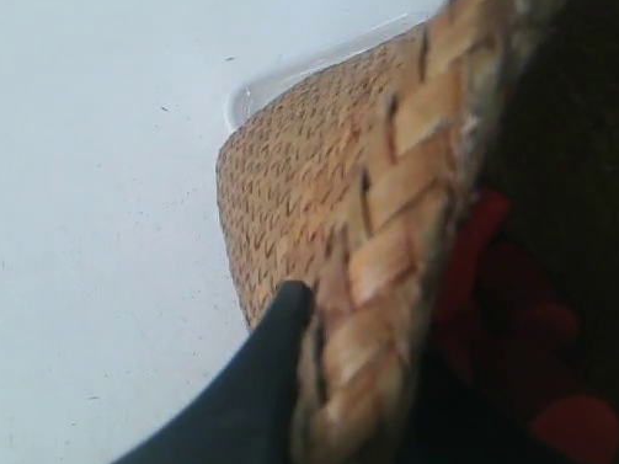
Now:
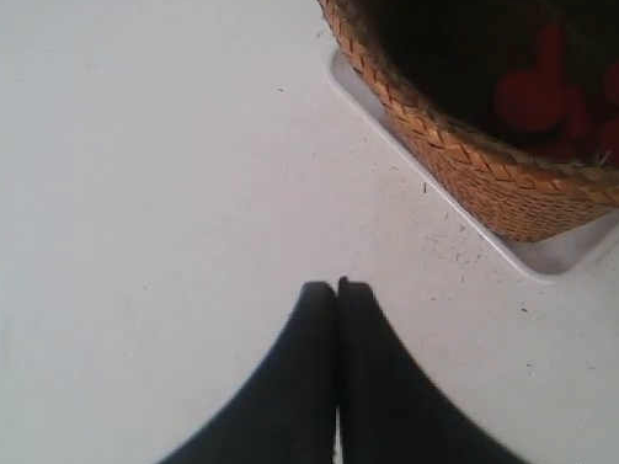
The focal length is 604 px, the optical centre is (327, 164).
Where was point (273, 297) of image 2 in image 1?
[87, 366]
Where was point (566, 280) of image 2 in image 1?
hidden
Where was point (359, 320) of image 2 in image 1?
on the gripper
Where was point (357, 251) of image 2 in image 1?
[208, 332]
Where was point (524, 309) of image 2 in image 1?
hidden
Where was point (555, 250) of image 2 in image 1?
hidden
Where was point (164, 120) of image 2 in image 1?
[9, 97]
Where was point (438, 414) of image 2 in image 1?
on the gripper
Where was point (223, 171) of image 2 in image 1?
[69, 187]
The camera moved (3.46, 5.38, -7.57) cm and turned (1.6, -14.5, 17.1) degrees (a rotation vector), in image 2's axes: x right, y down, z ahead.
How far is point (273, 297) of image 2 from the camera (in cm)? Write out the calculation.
In image 1: (87, 366)
Lens distortion: small
With the camera's turn undone = (87, 366) rotated by (-1.6, 14.5, -17.1) degrees = (315, 411)
Disparity in y = 411 − 297 = 114 px
Pixels from centre = 411 − 164 = 247 px
Depth = (focal length × move down − pixels from centre × move ahead) ÷ disparity = (604 × 5.38 − 247 × (-7.57)) ÷ 114 = (3249.52 − (-1869.79)) ÷ 114 = 5119.31 ÷ 114 = 44.9 cm
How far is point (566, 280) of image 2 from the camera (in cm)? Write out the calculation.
In image 1: hidden, so can't triangulate
Depth by eye ≈ 43.2 cm
